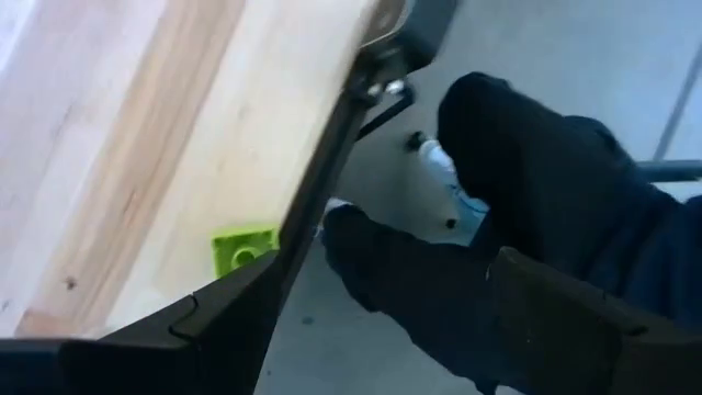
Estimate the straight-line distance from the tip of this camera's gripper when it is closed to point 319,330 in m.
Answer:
1.03

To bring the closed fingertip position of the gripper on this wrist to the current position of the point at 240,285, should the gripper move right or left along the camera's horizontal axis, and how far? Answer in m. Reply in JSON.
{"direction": "left", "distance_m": 0.035}

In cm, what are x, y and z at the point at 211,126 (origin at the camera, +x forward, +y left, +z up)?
(18.8, 7.6, 3.9)

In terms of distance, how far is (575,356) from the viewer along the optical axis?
71 millimetres

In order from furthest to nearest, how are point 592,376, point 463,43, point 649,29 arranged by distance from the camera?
point 649,29 > point 463,43 > point 592,376

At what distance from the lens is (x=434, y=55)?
0.561ft

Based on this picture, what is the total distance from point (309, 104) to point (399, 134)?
0.87m

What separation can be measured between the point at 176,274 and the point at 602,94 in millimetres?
1790

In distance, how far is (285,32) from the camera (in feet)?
0.64

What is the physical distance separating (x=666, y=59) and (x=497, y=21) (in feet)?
3.26

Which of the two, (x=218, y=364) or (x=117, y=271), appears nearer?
(x=218, y=364)

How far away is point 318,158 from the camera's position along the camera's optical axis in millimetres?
212

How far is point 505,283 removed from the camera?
0.10 meters

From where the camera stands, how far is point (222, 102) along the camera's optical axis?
18.9 cm

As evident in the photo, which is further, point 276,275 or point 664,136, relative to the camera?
point 664,136

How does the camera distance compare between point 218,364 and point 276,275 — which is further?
point 276,275

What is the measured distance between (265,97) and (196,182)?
0.06m

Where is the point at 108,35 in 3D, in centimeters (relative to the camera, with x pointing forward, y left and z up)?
(16.7, 11.7, 7.8)

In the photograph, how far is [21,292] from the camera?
0.17 metres

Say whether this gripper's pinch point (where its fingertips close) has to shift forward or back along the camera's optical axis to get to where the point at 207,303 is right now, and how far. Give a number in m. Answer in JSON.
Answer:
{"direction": "back", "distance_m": 0.039}

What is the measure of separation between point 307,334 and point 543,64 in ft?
4.21

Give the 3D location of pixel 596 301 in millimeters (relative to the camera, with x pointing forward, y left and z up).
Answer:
(71, -49, -20)

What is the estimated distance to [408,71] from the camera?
17.8 centimetres

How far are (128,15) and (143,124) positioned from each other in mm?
51

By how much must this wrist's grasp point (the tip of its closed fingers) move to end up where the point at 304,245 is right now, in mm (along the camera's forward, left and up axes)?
(104, 40, -8)

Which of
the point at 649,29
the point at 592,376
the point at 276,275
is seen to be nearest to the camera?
the point at 592,376

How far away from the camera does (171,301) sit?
0.631ft
